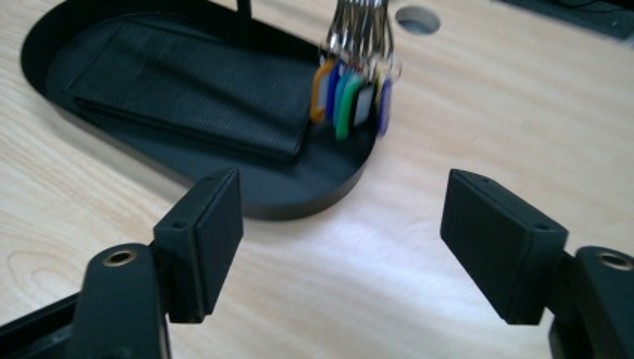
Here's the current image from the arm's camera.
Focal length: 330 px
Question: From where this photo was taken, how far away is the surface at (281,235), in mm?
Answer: Estimated at 223 millimetres.

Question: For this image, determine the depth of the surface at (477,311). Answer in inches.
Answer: It's 8.2 inches away.

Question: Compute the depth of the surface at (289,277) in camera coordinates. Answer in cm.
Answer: It's roughly 21.0 centimetres from the lens.

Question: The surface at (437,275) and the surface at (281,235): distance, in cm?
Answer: Roughly 10.8 centimetres.

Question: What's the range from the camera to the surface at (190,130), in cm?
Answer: 24.2 centimetres or so.

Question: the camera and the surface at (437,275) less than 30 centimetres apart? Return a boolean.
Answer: true

